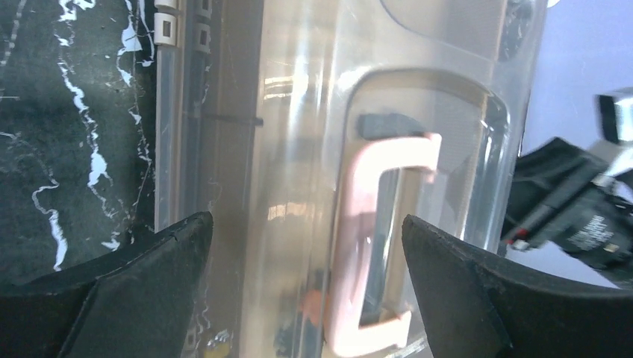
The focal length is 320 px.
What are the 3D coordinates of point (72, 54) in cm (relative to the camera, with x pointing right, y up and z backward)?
(-18.2, 9.8, -24.4)

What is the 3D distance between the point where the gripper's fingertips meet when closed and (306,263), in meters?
0.022

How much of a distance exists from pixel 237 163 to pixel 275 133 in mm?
22

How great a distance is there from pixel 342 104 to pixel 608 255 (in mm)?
288

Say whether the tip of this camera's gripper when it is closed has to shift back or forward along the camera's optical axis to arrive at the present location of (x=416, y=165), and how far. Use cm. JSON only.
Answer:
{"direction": "forward", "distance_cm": 2.3}

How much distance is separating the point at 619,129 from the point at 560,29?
47.6 cm

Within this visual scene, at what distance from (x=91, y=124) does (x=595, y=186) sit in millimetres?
414

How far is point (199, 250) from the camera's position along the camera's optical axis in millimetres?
134

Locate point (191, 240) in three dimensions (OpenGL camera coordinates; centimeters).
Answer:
(-4.6, -2.3, -12.5)

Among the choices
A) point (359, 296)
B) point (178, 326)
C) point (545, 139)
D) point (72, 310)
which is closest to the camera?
point (72, 310)

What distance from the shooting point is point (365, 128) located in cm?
15.6

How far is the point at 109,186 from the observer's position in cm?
27.5

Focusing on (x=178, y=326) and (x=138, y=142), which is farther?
(x=138, y=142)

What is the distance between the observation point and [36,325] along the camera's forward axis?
55 mm

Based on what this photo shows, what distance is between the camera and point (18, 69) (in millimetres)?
230

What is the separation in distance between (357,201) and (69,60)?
24.8 cm

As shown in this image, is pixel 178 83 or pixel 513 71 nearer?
pixel 178 83

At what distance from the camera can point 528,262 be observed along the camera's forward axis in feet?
2.367

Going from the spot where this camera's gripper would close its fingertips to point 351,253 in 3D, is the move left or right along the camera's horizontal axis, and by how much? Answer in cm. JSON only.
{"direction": "right", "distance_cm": 2.2}

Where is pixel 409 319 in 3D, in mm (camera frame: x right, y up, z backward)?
(58, -81, -189)

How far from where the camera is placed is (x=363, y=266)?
0.161 meters

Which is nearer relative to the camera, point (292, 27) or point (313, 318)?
point (292, 27)

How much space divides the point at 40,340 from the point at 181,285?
0.195 ft

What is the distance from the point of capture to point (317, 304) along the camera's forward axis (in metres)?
0.162

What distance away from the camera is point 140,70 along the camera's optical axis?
270 millimetres

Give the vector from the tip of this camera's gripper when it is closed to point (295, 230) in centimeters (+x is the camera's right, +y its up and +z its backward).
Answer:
(-0.5, -0.4, 0.0)

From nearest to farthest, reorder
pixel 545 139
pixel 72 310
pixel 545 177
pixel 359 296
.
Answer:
pixel 72 310, pixel 359 296, pixel 545 177, pixel 545 139
